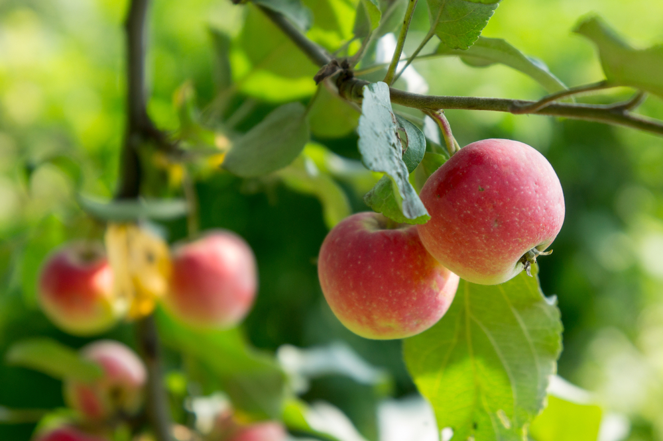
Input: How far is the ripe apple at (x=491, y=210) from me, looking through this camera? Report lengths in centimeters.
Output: 34.7 centimetres
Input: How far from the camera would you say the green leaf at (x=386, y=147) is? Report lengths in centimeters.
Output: 31.8 centimetres
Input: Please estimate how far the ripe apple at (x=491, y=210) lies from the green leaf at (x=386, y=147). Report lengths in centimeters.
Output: 6.1 centimetres
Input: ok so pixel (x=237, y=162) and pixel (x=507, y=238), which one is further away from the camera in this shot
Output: pixel (x=237, y=162)
